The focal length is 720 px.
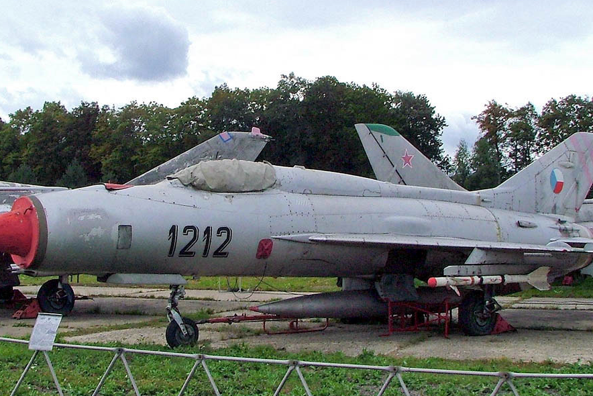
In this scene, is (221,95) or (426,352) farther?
(221,95)

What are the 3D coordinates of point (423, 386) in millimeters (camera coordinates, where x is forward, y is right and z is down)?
(7568, 1352, 2001)

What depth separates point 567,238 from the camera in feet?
48.5

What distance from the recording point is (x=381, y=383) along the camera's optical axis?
778 cm

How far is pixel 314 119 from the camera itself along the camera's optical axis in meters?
48.3

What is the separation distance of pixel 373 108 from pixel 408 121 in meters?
4.19

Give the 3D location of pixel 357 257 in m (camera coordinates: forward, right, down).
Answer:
(12.44, 1.07, 1.03)

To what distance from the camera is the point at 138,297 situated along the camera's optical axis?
801 inches

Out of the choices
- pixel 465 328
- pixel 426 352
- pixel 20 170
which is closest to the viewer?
pixel 426 352

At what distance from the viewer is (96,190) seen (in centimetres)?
1058

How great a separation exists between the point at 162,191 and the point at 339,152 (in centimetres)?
3734

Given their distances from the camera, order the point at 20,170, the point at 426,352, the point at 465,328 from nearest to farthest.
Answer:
the point at 426,352 → the point at 465,328 → the point at 20,170

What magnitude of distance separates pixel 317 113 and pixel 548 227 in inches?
1339

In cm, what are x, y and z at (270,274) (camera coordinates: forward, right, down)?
(1208, -44, 128)

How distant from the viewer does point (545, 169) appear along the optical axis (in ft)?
52.7

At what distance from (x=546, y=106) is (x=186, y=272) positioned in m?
49.7

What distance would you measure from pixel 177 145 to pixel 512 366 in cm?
4333

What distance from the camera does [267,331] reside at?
42.7ft

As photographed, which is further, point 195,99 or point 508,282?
point 195,99

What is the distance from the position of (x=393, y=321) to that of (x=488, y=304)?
2.01 meters

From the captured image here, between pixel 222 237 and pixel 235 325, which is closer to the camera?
pixel 222 237

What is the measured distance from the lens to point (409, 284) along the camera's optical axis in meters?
13.3

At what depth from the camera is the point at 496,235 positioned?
14.1 metres
